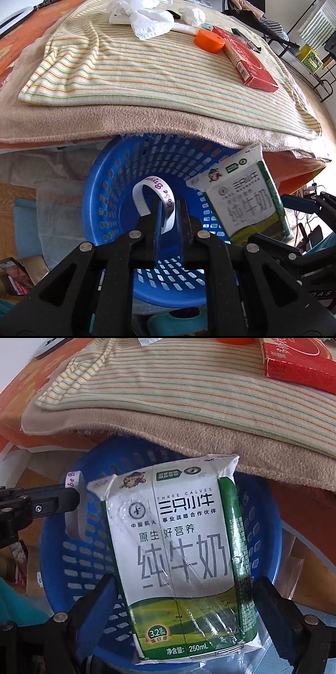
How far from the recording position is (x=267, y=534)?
0.154 meters

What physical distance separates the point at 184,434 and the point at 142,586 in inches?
3.95

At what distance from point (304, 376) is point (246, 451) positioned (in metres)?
0.096

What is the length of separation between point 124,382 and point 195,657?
23.2cm

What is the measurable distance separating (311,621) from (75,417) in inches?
9.25

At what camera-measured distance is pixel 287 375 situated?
12.2 centimetres

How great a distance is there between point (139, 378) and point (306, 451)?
6.23 inches

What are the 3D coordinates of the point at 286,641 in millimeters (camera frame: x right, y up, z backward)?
(48, -56, -61)

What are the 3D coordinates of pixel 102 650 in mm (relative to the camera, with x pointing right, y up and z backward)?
(-60, -123, -138)

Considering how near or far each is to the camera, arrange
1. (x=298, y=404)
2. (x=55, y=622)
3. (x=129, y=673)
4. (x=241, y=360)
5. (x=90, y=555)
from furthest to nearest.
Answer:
1. (x=129, y=673)
2. (x=90, y=555)
3. (x=241, y=360)
4. (x=298, y=404)
5. (x=55, y=622)

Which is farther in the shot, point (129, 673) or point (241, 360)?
point (129, 673)

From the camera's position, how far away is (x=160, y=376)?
0.537ft

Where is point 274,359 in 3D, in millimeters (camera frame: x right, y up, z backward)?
(81, 119, -115)

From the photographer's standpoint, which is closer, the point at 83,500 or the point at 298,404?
the point at 298,404

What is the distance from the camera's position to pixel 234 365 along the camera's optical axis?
0.486 feet

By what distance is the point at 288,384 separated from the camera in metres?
0.128

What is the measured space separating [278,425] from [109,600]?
14.9 cm

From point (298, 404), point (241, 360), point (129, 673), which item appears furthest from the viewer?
point (129, 673)

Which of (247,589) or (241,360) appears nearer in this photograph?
(247,589)

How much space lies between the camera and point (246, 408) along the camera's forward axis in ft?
0.420

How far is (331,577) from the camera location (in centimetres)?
30.6

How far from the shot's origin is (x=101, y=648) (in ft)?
0.459

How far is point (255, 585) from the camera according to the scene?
0.321 ft
